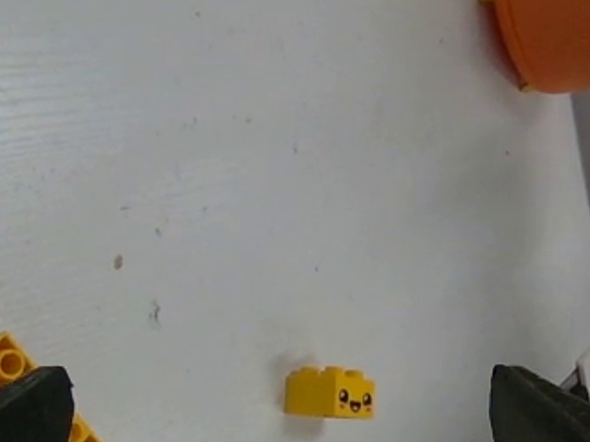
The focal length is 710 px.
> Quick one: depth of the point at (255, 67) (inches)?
14.3
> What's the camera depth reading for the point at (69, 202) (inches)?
10.6
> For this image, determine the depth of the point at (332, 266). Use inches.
15.2
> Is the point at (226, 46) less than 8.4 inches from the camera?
No
